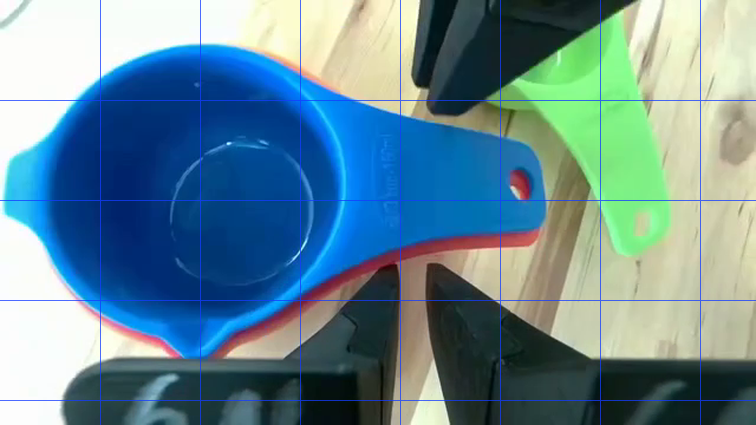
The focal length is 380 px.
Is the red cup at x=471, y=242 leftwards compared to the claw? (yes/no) no
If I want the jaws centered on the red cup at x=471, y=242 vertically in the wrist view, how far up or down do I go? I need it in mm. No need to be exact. 11 mm up
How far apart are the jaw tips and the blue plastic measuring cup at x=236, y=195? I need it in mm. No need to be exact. 70 mm
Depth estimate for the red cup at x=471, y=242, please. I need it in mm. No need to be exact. 109 mm
